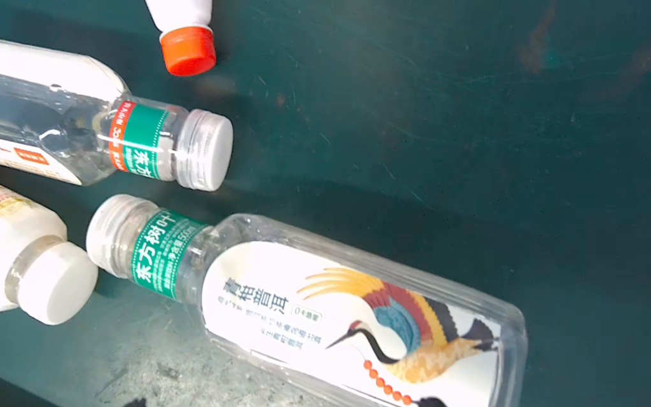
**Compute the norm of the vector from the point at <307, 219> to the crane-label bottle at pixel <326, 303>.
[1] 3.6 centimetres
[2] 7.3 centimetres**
2

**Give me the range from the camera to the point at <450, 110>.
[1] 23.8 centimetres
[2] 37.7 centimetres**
1

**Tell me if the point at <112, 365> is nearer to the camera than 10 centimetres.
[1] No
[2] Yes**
1

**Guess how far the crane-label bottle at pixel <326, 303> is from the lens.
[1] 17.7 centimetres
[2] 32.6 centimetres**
1

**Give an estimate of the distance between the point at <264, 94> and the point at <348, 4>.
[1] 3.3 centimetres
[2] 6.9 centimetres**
2

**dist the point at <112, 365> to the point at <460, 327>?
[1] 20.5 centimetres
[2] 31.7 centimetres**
1

